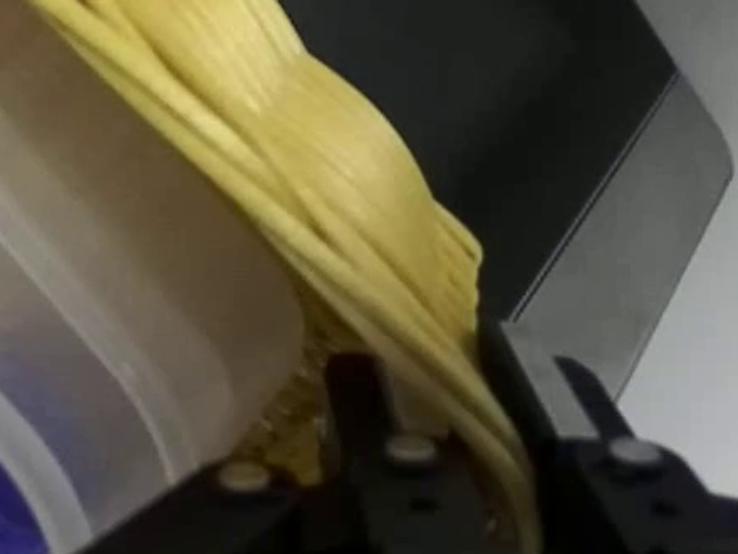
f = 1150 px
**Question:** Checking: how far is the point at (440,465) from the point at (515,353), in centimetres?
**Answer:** 3.5

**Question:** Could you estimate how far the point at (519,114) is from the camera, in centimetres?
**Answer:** 34.8

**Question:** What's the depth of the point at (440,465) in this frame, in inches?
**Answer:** 5.1

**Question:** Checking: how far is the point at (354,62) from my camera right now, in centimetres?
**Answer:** 29.8

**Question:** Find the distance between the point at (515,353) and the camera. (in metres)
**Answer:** 0.161

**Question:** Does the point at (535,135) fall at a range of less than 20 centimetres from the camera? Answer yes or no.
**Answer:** no

